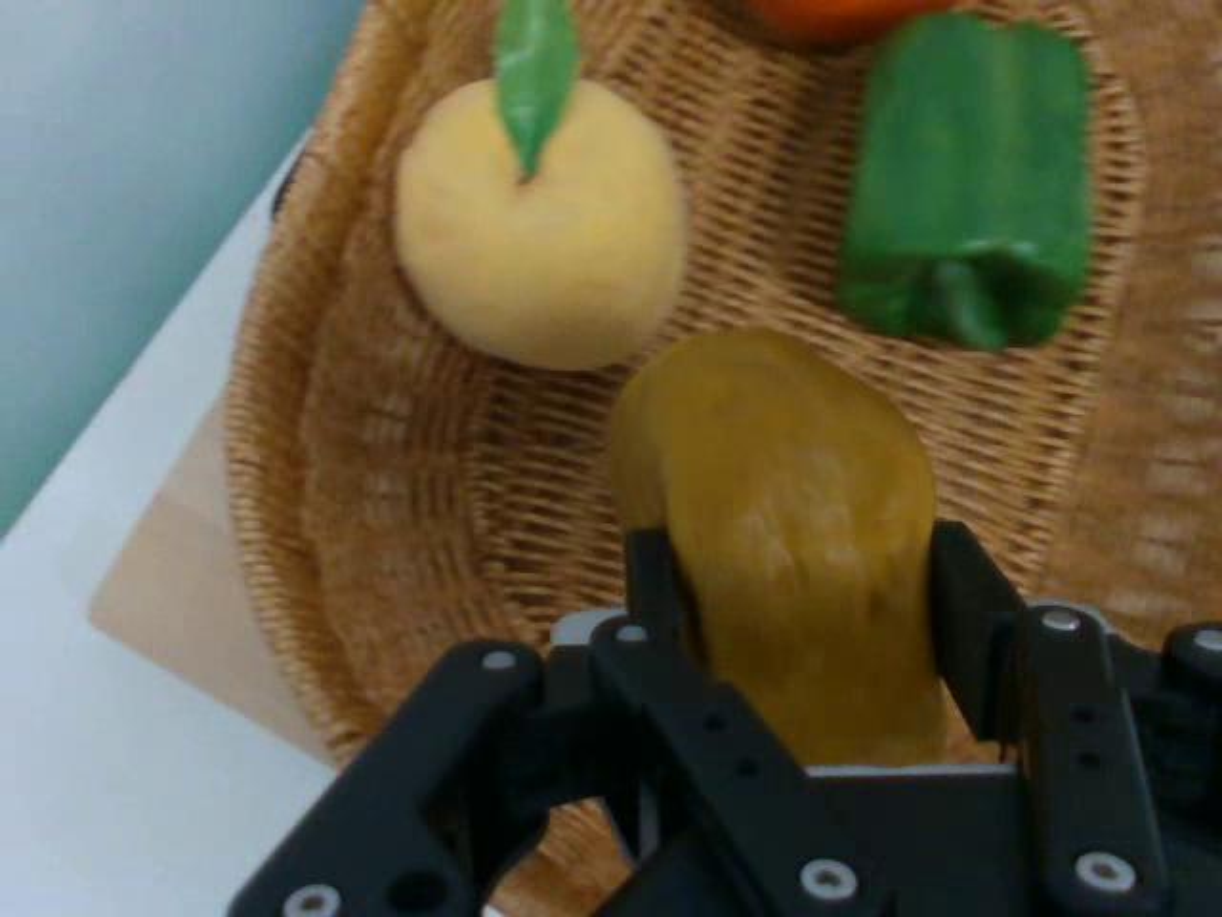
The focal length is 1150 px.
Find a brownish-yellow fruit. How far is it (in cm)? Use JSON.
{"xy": [795, 526], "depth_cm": 17.8}
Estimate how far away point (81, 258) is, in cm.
37.9
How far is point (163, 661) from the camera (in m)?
0.343
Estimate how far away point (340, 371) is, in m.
0.318
